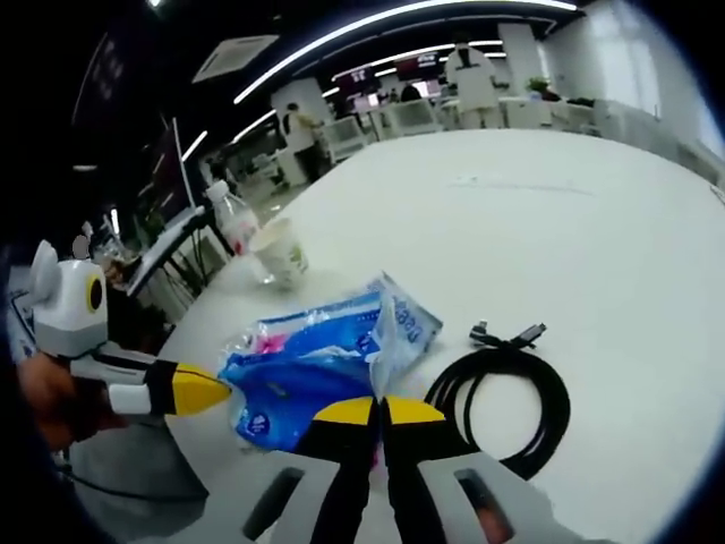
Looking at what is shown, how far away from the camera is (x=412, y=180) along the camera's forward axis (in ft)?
1.584

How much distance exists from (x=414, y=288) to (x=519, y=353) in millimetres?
132

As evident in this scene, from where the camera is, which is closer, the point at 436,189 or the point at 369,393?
the point at 369,393

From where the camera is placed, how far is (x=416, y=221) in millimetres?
353

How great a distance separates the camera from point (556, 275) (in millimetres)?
199

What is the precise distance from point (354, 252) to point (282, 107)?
14.367ft

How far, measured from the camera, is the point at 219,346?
29.2cm

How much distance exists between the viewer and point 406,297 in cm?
21.8

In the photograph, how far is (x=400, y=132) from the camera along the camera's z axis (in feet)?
6.937

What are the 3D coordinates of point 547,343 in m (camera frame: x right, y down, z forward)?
(0.146, 0.051, 0.158)

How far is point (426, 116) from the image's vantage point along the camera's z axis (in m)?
1.856

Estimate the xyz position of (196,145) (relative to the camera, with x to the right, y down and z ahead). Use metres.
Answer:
(-3.463, -2.691, 3.171)

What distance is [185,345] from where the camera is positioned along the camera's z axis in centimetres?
32.8

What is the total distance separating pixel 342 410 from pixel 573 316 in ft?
0.690

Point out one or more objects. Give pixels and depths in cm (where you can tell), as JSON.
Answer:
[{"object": "coiled black cable", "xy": [505, 391]}, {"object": "bottle", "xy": [232, 227], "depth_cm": 29.3}]

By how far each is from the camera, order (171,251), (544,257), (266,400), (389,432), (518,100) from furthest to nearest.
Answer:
(518,100), (171,251), (544,257), (266,400), (389,432)

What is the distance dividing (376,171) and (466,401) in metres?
0.607

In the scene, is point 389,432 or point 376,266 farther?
point 376,266
